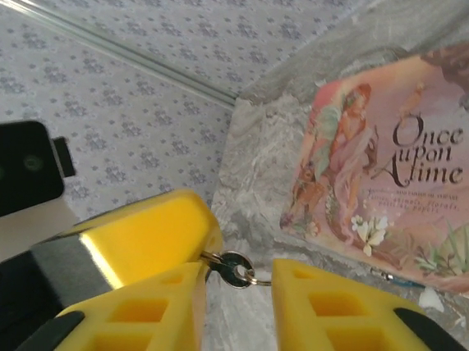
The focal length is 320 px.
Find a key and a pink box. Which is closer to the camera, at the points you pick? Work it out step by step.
Key: at (235, 269), depth: about 11.0 cm
Pink box: at (397, 170), depth: about 25.1 cm
Depths: 11.0 < 25.1
Closer: key
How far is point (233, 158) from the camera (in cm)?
74.3
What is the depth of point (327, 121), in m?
0.346
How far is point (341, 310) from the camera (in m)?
0.073
